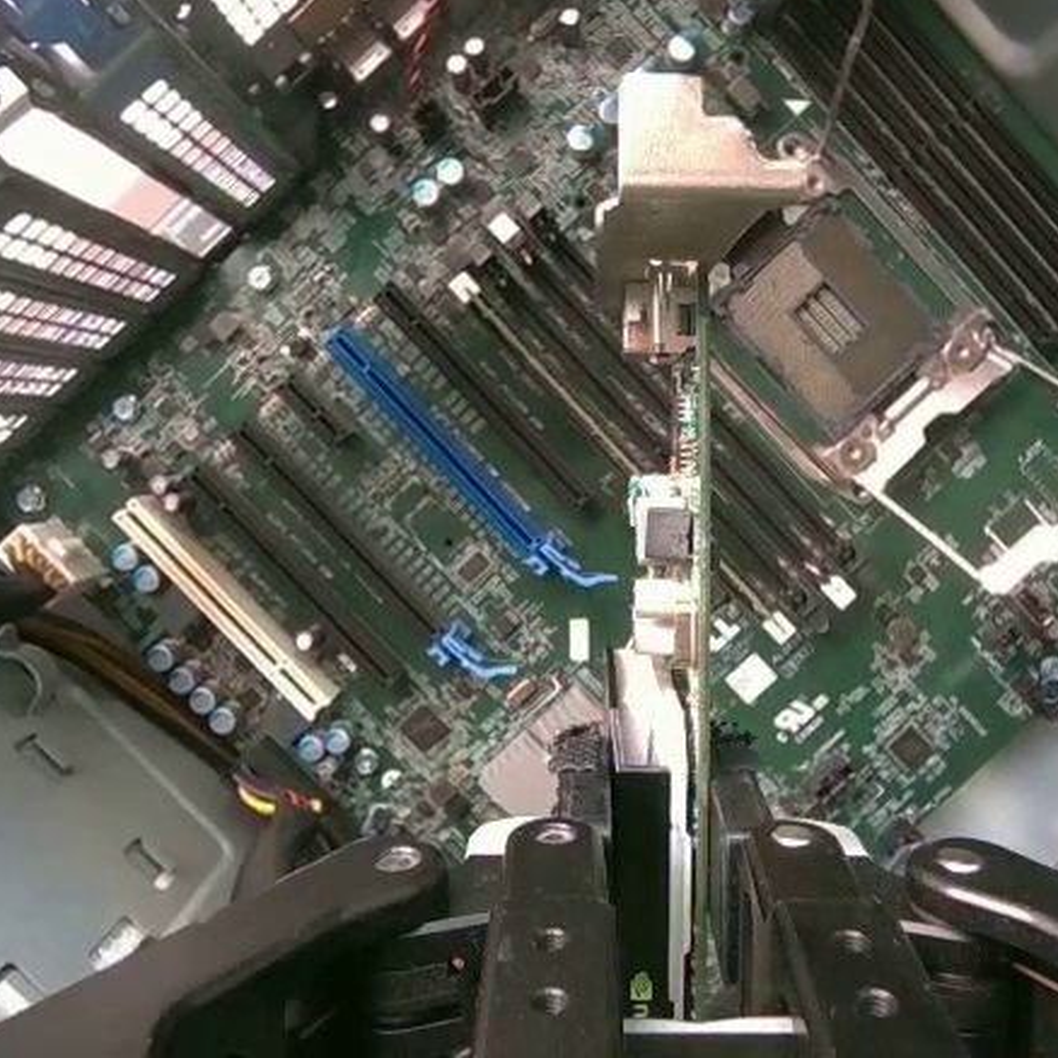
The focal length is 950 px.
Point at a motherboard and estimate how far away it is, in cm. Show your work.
Pixel: (365, 508)
Edge pixels: (291, 752), (1023, 118)
Span in the image = √((1023 − 291)² + (752 − 118)²) = 968 px
Actual span ≈ 30.6 cm
Depth = focal length × actual span ÷ span in the image = 950 × 30.6 ÷ 968 = 30.0 cm
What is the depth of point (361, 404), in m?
0.30
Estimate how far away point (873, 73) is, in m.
0.29
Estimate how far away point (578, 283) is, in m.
0.30
